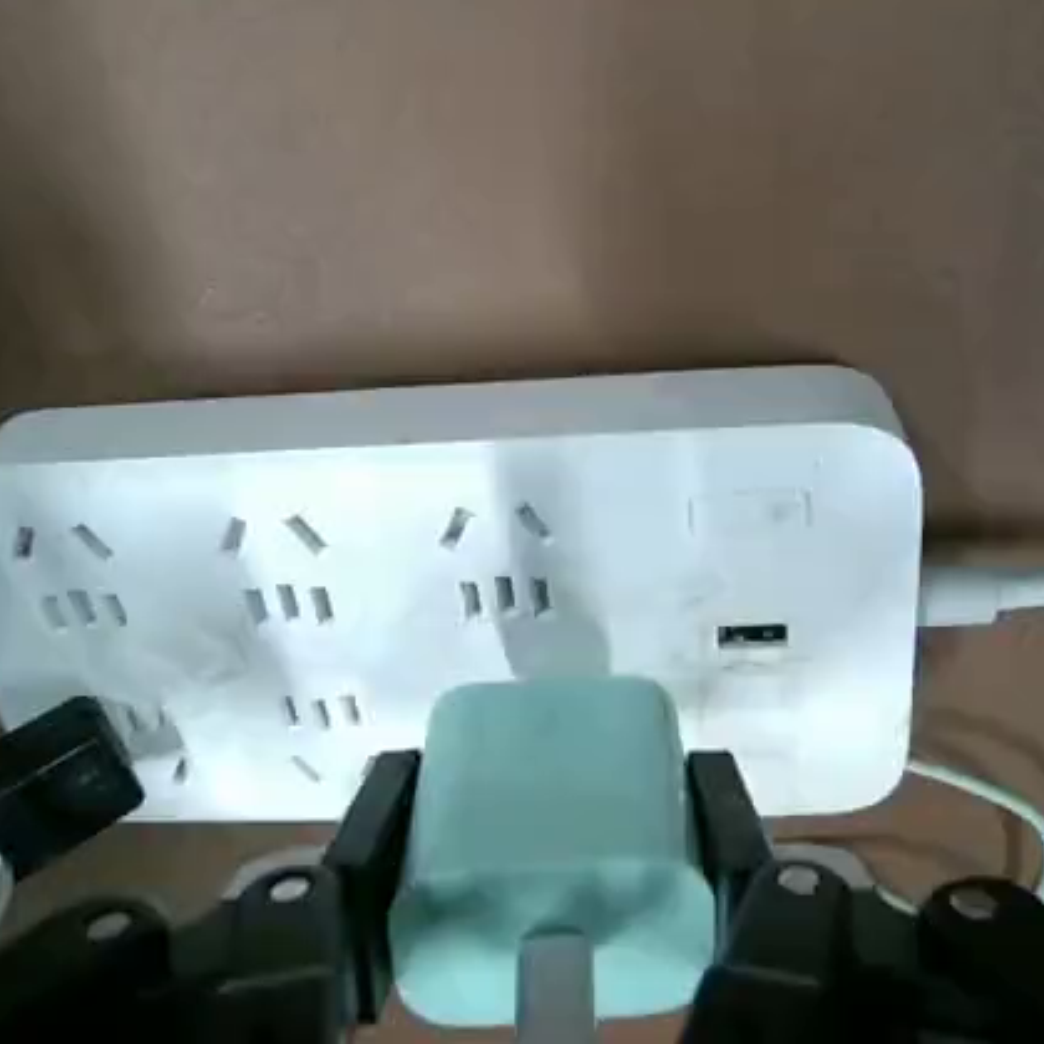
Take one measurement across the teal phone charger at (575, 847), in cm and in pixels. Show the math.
Real size ~ 3.8 cm
Edge pixels: (402, 860), (695, 839)
Apparent size = sqrt((695 - 402)**2 + (860 - 839)**2) = 294 px
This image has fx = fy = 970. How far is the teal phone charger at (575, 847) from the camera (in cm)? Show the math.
Depth = focal length * real size / apparent size = 970 * 3.8 / 294 = 12.5 cm
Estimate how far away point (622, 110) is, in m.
0.163
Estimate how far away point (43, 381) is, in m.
0.189
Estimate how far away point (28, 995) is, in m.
0.090
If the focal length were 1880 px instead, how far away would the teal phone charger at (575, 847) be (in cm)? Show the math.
Depth = focal length * real size / apparent size = 1880 * 3.8 / 294 = 24.3 cm
